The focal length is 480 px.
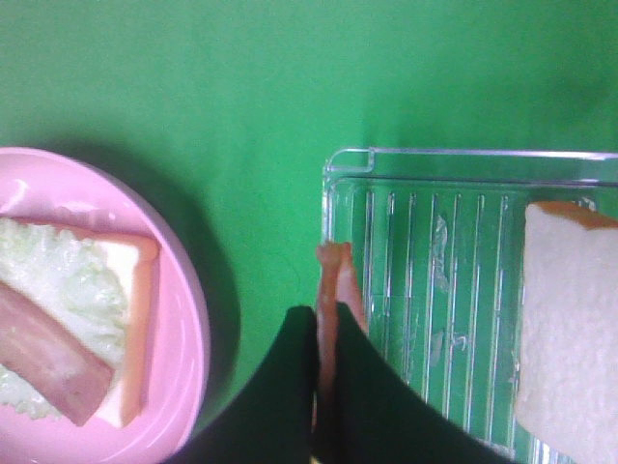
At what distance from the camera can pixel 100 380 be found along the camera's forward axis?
26.5 cm

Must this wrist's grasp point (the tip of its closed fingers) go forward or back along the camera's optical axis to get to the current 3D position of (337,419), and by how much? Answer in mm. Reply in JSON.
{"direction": "back", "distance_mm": 32}

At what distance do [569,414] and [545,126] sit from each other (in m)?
0.13

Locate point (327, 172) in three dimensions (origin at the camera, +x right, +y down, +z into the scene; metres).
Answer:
(0.010, -0.022, 0.255)

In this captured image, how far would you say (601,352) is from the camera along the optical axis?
18.4cm

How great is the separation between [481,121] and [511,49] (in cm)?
3.5

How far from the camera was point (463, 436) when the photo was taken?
0.07 metres

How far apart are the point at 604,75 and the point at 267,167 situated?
168 mm

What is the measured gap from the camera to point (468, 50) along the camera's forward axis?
237 mm

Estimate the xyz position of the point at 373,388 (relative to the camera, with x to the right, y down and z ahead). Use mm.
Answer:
(11, 29, 80)

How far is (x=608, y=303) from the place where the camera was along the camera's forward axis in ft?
0.59

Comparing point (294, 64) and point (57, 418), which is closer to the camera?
point (294, 64)

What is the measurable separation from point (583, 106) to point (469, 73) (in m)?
0.05

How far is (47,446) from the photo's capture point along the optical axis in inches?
11.86

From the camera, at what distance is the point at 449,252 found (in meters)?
0.25

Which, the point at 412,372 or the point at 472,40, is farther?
the point at 412,372

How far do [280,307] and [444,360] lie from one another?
0.301ft

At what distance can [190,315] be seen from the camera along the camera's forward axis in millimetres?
269

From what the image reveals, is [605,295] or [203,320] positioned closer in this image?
[605,295]

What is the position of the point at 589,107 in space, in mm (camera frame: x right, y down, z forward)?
(131, -50, 228)

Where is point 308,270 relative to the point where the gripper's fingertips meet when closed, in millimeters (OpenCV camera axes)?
(-1, 0, 145)

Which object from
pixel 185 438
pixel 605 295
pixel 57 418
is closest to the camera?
pixel 605 295

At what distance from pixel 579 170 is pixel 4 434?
0.36 meters

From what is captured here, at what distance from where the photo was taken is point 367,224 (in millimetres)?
255

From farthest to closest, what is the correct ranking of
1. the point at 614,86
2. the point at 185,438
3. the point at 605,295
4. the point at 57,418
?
1. the point at 57,418
2. the point at 185,438
3. the point at 614,86
4. the point at 605,295

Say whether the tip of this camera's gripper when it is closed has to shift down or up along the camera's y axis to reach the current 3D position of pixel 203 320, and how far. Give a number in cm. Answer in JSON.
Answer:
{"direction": "down", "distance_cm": 2.4}

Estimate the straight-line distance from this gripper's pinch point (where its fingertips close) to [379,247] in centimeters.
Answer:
14.0
